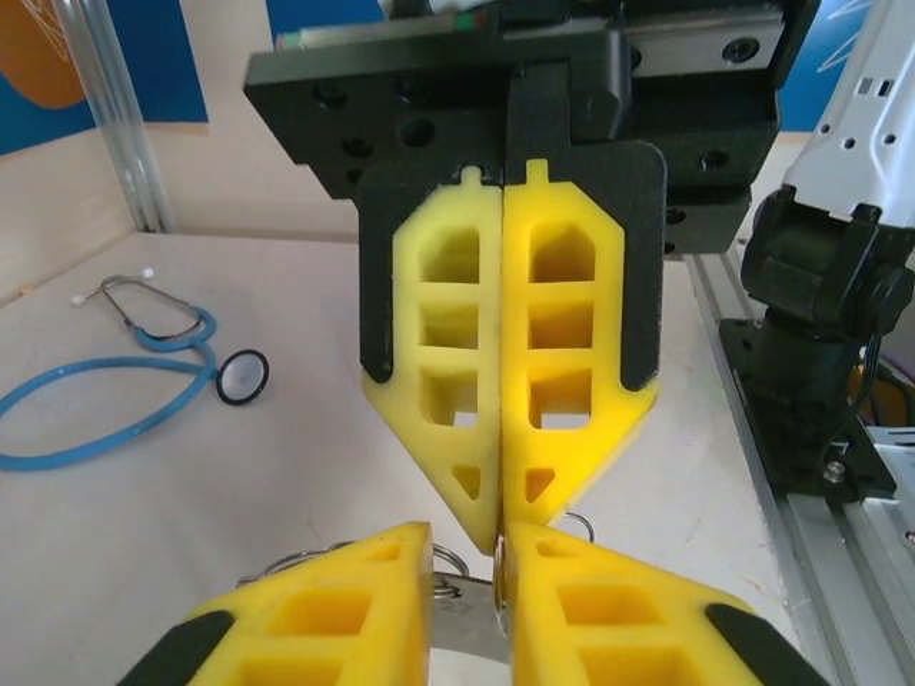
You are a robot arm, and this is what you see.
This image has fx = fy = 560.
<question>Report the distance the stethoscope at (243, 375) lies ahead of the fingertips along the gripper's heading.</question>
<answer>320 millimetres or so.</answer>
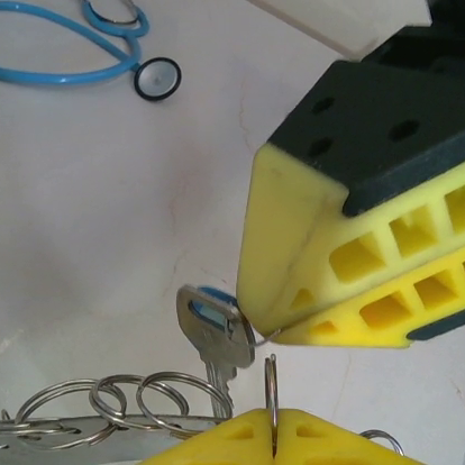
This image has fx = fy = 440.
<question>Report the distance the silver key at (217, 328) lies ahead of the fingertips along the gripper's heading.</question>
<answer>25 millimetres or so.</answer>
